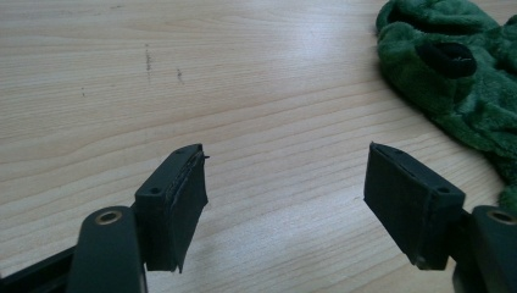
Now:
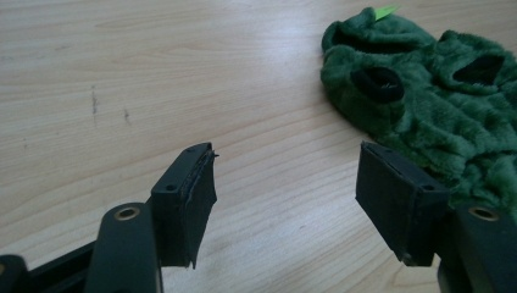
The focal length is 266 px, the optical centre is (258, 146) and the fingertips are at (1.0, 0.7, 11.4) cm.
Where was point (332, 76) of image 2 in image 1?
[393, 50]
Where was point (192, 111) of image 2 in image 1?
[244, 76]
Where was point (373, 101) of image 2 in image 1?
[441, 75]
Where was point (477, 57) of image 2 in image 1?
out of view
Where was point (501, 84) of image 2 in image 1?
out of view
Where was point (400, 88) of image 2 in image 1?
[473, 63]
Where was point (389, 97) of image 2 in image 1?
[461, 70]
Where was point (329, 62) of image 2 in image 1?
[388, 38]
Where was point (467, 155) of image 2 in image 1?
out of view
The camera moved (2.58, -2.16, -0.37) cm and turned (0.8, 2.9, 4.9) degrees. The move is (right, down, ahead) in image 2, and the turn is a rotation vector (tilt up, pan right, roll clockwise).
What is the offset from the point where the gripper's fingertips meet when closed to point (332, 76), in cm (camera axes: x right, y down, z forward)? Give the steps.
In image 1: (393, 50)
Lens distortion: small
Without the rotation = (393, 50) rotated by (-0.8, -2.9, -4.9) degrees = (368, 46)
Shift in x = 368 - 332 = 36 px
Pixels from centre = 368 - 258 = 110 px
Depth = (focal length * move right - pixels from centre * move ahead) / shift = (266 * 2.58 - 110 * (-0.37)) / 36 = (686.28 - (-40.7)) / 36 = 726.98 / 36 = 20.2 cm
Right of the camera = (x - centre x) * depth / focal length = (332 - 258) * 20.2 / 266 = 5.6 cm
Down from the camera = (y - centre y) * depth / focal length = (76 - 146) * 20.2 / 266 = -5.3 cm
From the fingertips = (right, down, depth) - fingertips = (5.6, -5.3, 20.2) - (1.0, 0.7, 11.4) = (4.6, -6.0, 8.8) cm
Between the fingers? no
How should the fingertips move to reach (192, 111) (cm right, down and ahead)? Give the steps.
In image 1: (244, 76)
Lens distortion: small
Without the rotation = (244, 76) rotated by (-0.8, -2.9, -4.9) degrees = (225, 82)
Shift in x = 225 - 192 = 33 px
Pixels from centre = 225 - 258 = -33 px
Depth = (focal length * move right - pixels from centre * move ahead) / shift = (266 * 2.58 - (-33) * (-0.37)) / 33 = (686.28 - 12.21) / 33 = 674.07 / 33 = 20.4 cm
Right of the camera = (x - centre x) * depth / focal length = (192 - 258) * 20.4 / 266 = -5.1 cm
Down from the camera = (y - centre y) * depth / focal length = (111 - 146) * 20.4 / 266 = -2.7 cm
From the fingertips = (right, down, depth) - fingertips = (-5.1, -2.7, 20.4) - (1.0, 0.7, 11.4) = (-6.1, -3.4, 9.0) cm
Between the fingers? no
